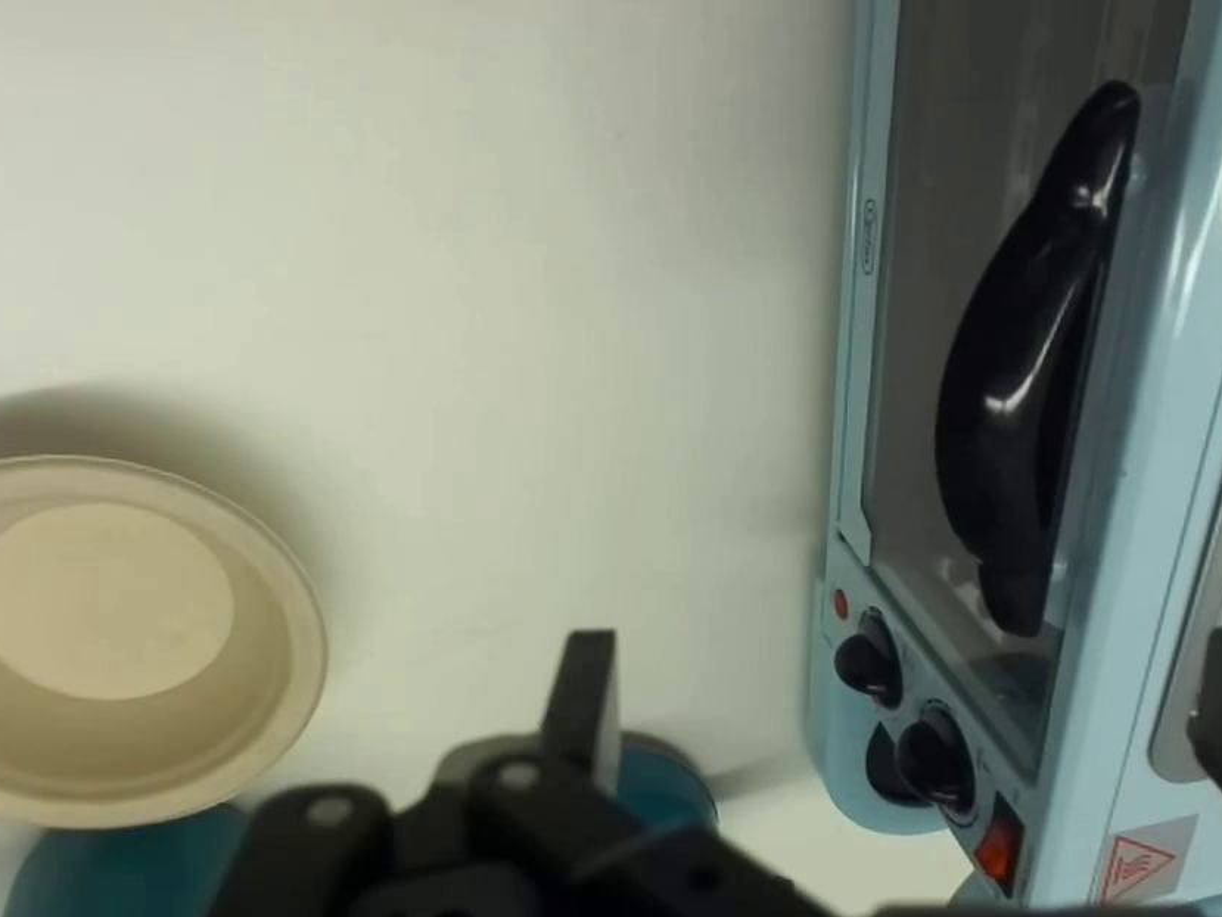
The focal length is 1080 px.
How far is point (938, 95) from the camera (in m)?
0.379
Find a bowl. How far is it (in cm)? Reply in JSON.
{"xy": [75, 643], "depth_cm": 40.6}
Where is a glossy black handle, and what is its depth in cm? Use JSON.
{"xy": [1019, 351], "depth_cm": 23.2}
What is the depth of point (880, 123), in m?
0.348
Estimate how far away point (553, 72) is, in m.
0.351
